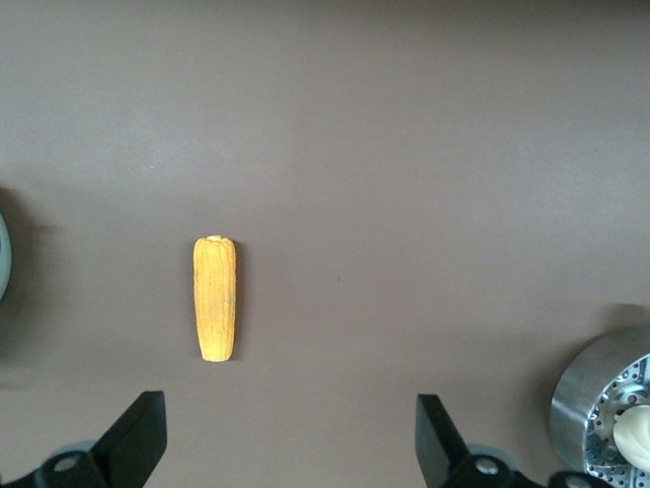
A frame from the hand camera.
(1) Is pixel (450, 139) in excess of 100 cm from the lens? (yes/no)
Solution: no
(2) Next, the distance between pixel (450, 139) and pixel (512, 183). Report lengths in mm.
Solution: 96 mm
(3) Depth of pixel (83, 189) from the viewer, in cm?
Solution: 55.2 cm
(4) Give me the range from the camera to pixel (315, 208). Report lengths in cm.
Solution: 54.5 cm
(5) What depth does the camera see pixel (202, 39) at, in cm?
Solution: 53.7 cm
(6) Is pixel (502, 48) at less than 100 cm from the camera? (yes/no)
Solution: yes
